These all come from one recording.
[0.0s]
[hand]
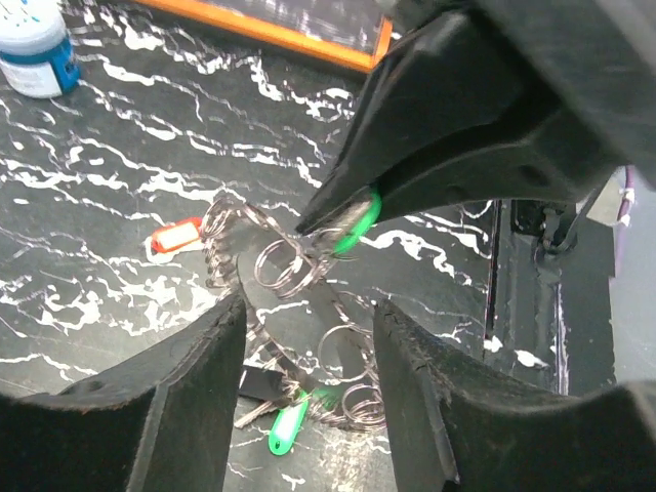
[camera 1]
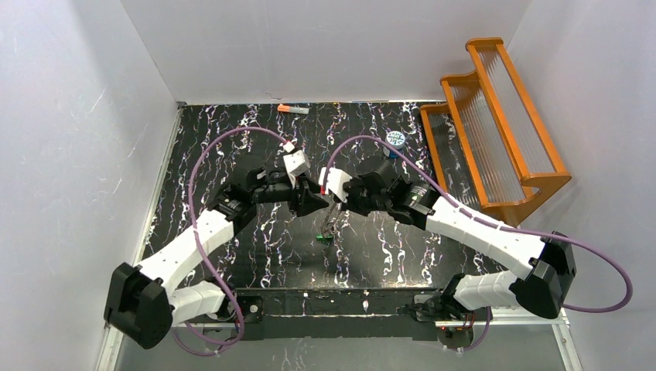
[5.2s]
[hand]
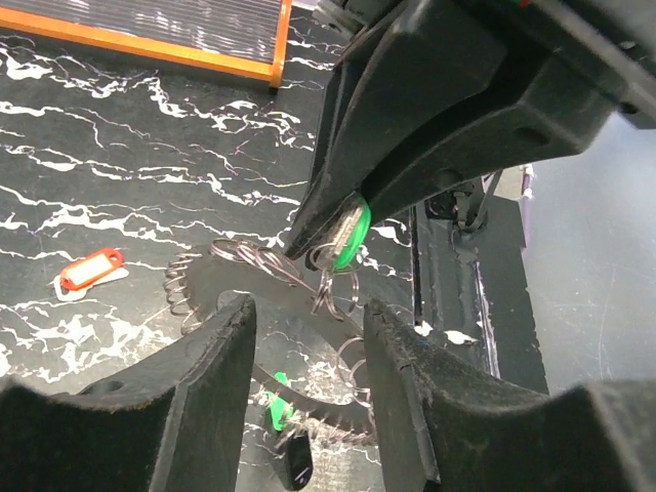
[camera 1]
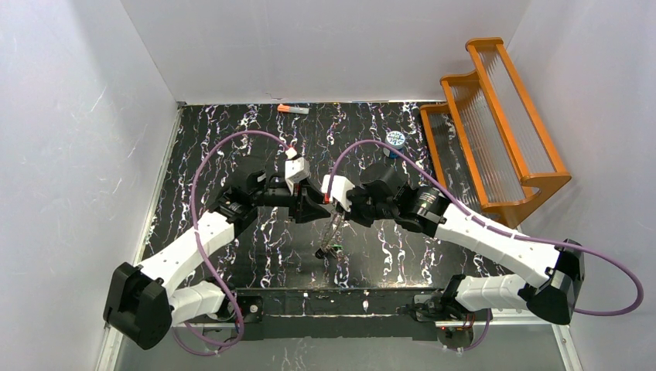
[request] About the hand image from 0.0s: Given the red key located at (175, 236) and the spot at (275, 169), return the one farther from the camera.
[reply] the spot at (275, 169)
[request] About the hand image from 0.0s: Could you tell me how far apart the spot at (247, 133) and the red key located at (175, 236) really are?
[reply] 13.4 centimeters
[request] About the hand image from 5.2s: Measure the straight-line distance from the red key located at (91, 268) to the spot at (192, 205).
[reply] 10.3 centimeters
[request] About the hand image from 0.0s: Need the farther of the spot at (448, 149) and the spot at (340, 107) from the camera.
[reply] the spot at (340, 107)
